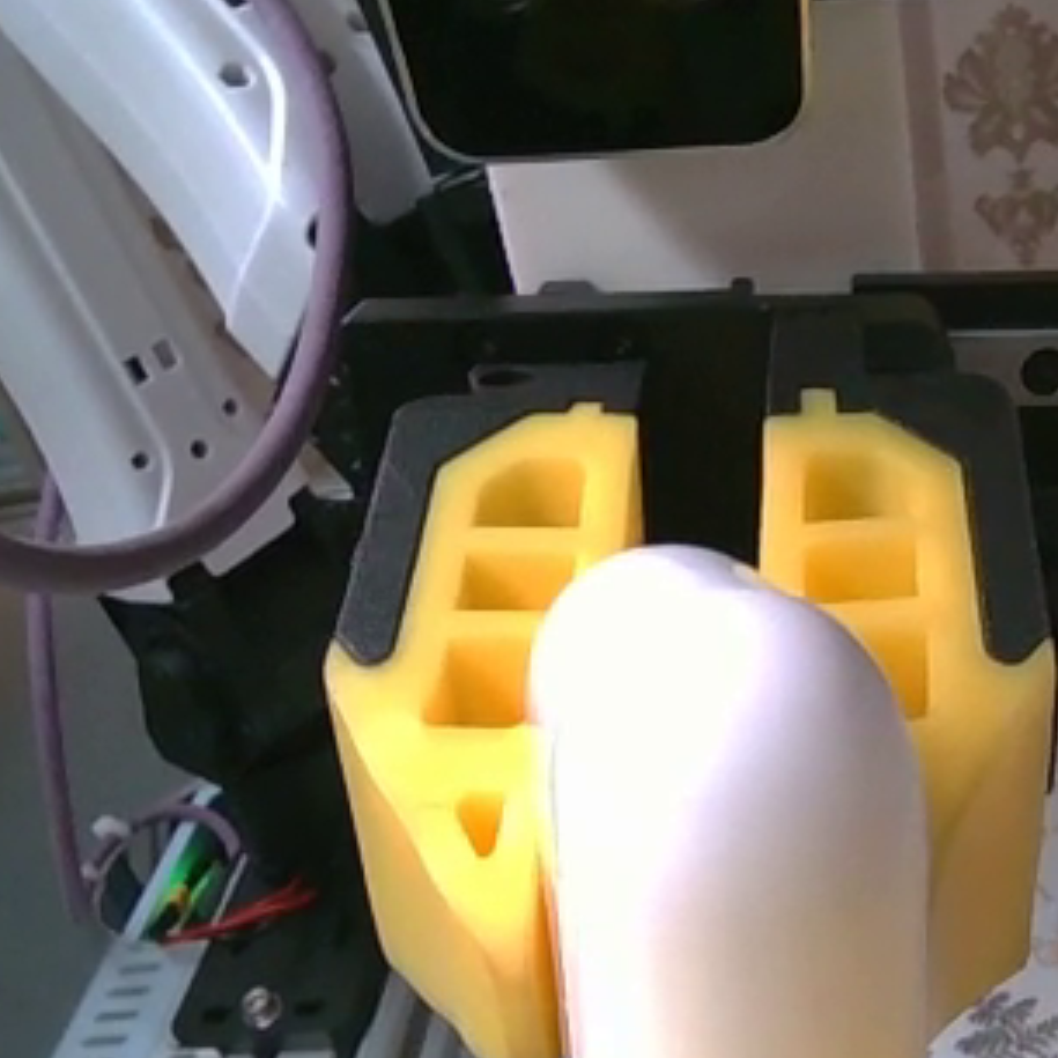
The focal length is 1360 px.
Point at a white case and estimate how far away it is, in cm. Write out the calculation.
Position in the image: (733, 1004)
Edge pixels: (564, 1017), (927, 983)
Size in pixels = √((927 - 564)² + (1017 - 983)²) = 365 px
Actual size ≈ 2.2 cm
Depth = focal length × actual size / size in pixels = 1360 × 2.2 / 365 = 8.2 cm
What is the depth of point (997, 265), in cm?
71.3
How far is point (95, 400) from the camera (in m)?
0.40
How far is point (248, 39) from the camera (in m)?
0.28
